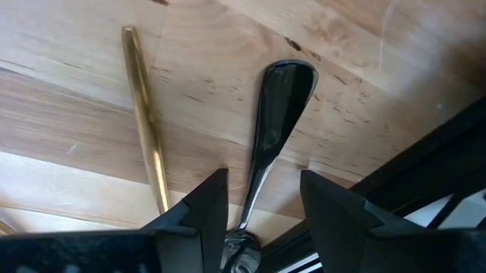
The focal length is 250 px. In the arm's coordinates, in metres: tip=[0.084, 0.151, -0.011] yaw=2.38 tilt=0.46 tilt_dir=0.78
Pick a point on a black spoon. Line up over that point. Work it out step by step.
Black spoon: at (277, 130)
Where the gripper would land: (271, 173)
Gap right in the picture: about 0.000 m
Gap up in the picture: about 0.028 m
Picture right, in the arm's axes = (cos(yaw), sin(yaw)) = (cos(2.38), sin(2.38)) = (-0.724, 0.690)
Picture up, in the arm's axes = (-sin(yaw), cos(yaw)) = (-0.690, -0.724)
Move = gap right * picture right + gap up * picture up = 0.000 * (-0.724, 0.690) + 0.028 * (-0.690, -0.724) = (-0.019, -0.020) m
Goal = tip + move = (0.084, 0.151) + (-0.019, -0.020) = (0.065, 0.131) m
Length of the move = sqrt((-0.019)^2 + (-0.020)^2) = 0.028 m
Lined up before moving (within 0.02 m)? 0.028 >= 0.02, so no
